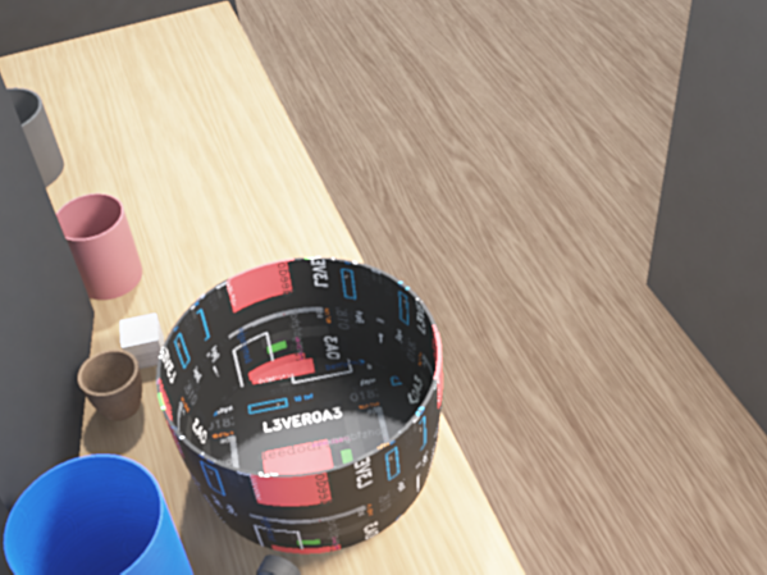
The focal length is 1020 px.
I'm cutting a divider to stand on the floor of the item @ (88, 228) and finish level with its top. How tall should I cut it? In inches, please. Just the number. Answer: 3.1
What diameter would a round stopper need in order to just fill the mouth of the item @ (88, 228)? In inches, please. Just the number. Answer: 2.5
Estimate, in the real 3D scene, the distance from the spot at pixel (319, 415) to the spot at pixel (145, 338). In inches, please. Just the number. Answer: 6.8
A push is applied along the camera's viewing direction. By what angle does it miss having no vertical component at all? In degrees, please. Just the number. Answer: 46
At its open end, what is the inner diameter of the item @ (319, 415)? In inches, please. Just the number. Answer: 8.2
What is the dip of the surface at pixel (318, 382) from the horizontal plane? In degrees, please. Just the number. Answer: 0
